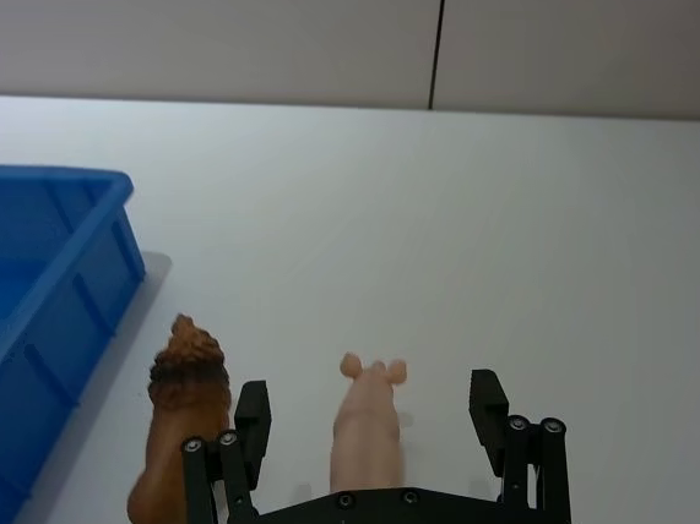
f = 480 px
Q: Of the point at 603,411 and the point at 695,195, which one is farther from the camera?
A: the point at 695,195
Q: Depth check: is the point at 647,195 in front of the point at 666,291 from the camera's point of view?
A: nope
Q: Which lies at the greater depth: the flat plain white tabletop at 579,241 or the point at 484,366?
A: the flat plain white tabletop at 579,241
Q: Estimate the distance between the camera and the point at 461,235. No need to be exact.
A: 36 centimeters
